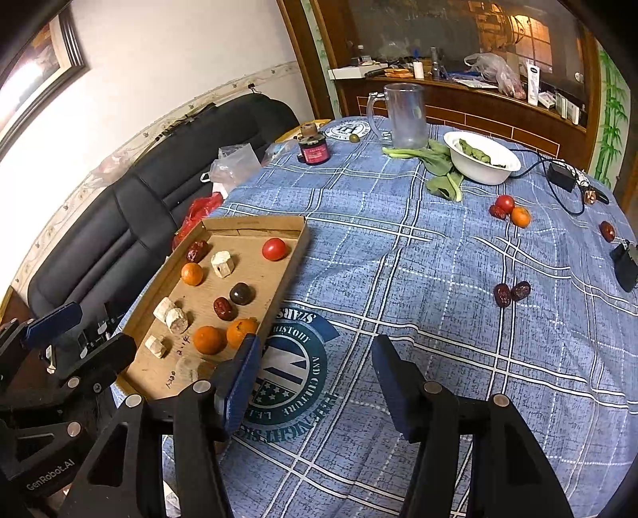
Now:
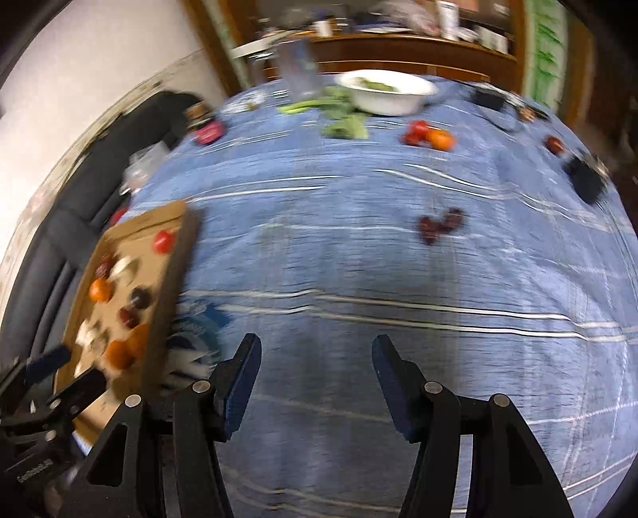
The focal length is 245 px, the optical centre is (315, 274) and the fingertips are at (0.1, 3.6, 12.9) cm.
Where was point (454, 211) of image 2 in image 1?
[522, 283]
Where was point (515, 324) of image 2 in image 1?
[549, 379]
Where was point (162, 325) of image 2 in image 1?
[268, 325]
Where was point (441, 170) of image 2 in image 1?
[517, 245]
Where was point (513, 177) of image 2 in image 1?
[569, 259]
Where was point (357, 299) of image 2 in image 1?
[443, 339]
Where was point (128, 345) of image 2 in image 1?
[225, 334]
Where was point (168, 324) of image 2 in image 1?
[271, 324]
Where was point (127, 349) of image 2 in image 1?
[223, 337]
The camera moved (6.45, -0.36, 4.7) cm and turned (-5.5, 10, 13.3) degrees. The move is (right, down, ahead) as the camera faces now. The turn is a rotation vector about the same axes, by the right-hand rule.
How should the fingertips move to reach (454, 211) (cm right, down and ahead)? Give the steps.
In image 1: (522, 283)
Lens distortion: too large to triangulate
Depth by eye ≈ 18.9 cm
Right of the camera ≈ 12.5 cm
Down from the camera ≈ -5.7 cm
From the fingertips = (right, down, depth) − fingertips = (12.5, -5.7, 18.9) − (0.1, 3.6, 12.9) = (12.4, -9.3, 6.0) cm
Between the fingers? no
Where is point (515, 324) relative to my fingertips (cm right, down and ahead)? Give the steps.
In image 1: (549, 379)
Lens distortion: too large to triangulate
Depth by eye ≈ 14.1 cm
Right of the camera ≈ 15.7 cm
Down from the camera ≈ 3.9 cm
From the fingertips = (right, down, depth) − fingertips = (15.7, 3.9, 14.1) − (0.1, 3.6, 12.9) = (15.6, 0.3, 1.2) cm
Between the fingers? no
